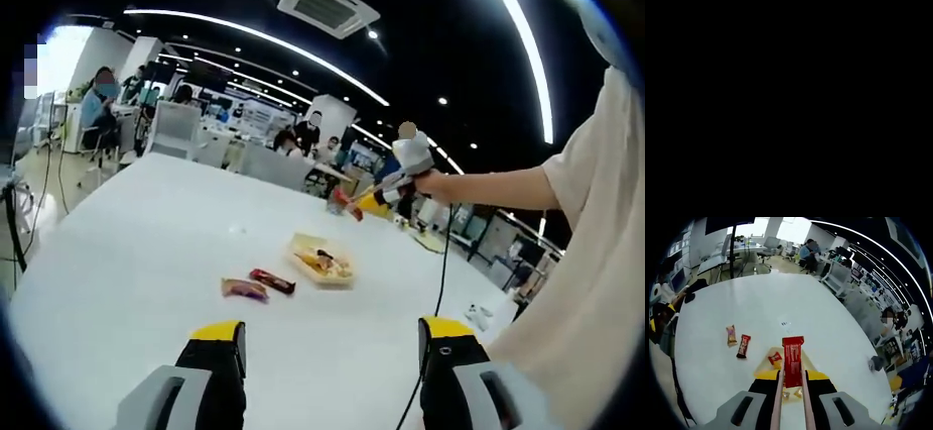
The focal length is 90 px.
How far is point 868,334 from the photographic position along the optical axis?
673mm

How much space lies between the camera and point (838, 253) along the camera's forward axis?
96.38 inches

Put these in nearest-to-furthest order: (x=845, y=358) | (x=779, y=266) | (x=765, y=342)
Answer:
1. (x=765, y=342)
2. (x=845, y=358)
3. (x=779, y=266)

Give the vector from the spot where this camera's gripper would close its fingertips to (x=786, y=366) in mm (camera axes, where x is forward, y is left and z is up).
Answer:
(6, 21, -4)

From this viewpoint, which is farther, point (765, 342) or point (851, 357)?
point (851, 357)

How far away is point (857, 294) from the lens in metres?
1.740

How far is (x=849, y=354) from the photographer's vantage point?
435 mm

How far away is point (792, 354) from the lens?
144 mm

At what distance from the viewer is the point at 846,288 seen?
4.493ft

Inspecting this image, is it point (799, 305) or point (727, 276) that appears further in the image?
point (727, 276)

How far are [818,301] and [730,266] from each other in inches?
33.83

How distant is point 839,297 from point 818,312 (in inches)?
50.08

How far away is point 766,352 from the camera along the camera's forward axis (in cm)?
32.4

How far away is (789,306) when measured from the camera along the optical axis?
49.6 cm

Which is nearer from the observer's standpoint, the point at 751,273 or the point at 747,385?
the point at 747,385

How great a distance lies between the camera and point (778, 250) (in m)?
3.375

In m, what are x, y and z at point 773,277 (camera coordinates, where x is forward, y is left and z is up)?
(0.645, 0.147, 0.385)

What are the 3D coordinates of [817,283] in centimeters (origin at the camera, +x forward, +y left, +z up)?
(80.8, -23.3, 41.5)

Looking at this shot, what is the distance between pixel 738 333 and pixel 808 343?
0.292 m

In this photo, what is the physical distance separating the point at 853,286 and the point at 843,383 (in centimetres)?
220.7

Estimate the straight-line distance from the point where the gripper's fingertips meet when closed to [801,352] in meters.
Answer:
0.212

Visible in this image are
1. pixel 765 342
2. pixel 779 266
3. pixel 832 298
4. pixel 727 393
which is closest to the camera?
pixel 727 393

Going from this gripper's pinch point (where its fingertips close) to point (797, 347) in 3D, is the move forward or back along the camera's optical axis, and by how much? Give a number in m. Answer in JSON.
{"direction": "forward", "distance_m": 0.022}

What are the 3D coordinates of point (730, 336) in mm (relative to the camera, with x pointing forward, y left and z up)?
(291, 229, -36)

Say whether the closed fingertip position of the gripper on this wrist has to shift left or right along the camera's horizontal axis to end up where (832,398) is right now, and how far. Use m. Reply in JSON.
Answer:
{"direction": "right", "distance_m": 0.018}

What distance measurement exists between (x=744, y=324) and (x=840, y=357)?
0.473m

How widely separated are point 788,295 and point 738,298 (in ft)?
0.956
